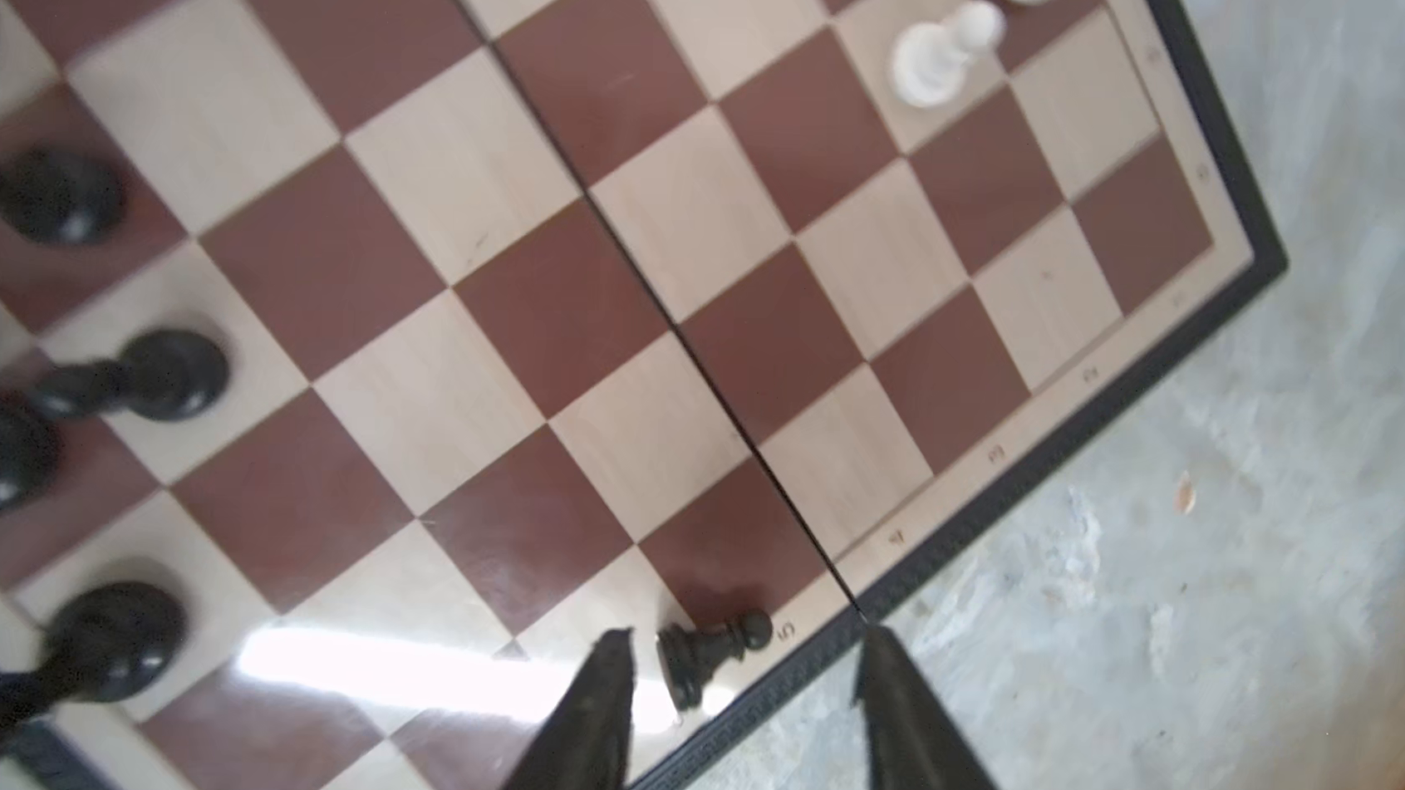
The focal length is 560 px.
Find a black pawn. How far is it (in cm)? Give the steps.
Location: (693, 655)
Edge pixels: (663, 671), (769, 642)
Span in the image = sqrt((769 - 663)^2 + (671 - 642)^2) = 110 px
Real span: about 2.3 cm
Depth = focal length * real span / span in the image = 560 * 2.3 / 110 = 11.7 cm
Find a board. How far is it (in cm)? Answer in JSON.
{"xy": [665, 326], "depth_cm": 12.0}
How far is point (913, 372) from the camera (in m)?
0.131
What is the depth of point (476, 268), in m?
0.112
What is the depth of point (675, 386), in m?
0.121
